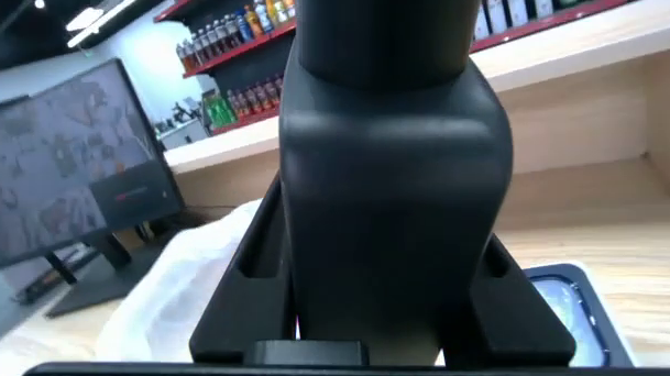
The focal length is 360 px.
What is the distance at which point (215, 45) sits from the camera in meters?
2.28

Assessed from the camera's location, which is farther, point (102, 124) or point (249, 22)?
point (249, 22)

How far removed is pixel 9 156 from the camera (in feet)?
2.27

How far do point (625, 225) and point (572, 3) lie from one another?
5.083 feet

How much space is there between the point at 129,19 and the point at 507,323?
17.413ft

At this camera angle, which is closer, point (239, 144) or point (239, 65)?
point (239, 144)

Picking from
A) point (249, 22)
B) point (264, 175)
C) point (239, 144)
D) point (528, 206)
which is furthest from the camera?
point (249, 22)

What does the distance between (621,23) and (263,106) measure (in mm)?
2024

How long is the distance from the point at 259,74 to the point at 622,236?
7.583 feet

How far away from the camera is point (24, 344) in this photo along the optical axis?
0.68 m

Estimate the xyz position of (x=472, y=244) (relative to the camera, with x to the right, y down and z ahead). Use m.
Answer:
(0.024, 0.010, 0.063)

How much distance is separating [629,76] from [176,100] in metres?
5.03

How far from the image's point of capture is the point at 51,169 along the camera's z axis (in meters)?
0.69

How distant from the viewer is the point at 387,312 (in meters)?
0.08

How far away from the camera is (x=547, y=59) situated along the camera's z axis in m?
0.34

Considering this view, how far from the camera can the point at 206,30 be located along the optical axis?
2254 mm

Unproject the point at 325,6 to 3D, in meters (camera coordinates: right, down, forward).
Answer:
(-0.001, -0.027, 0.052)

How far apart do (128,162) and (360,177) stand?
0.72 metres

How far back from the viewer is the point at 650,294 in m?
0.30

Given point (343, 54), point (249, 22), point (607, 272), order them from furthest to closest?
1. point (249, 22)
2. point (607, 272)
3. point (343, 54)

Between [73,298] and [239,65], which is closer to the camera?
[73,298]

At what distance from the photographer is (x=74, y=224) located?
0.71m

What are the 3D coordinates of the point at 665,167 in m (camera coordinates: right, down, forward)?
(0.353, -0.022, 0.383)
